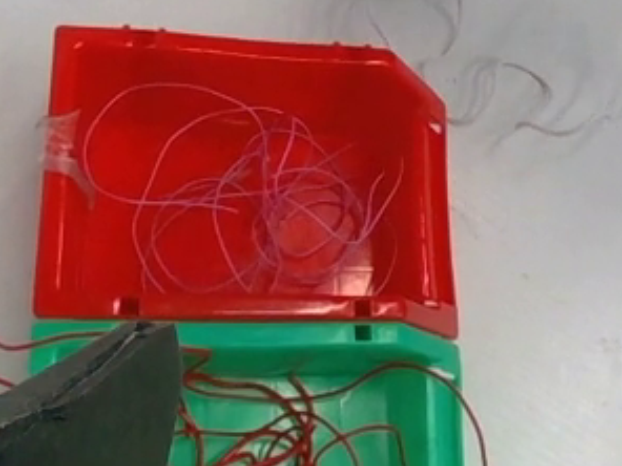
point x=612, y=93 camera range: 503 mm
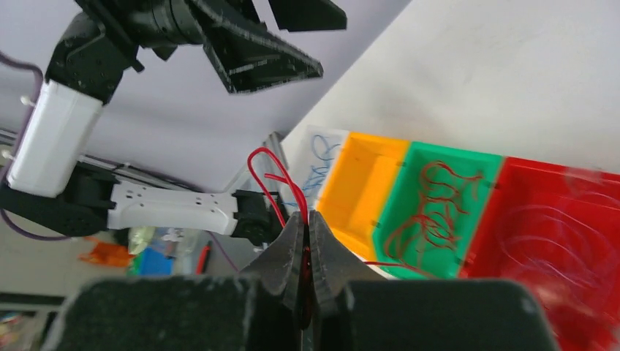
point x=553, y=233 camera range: 319 mm
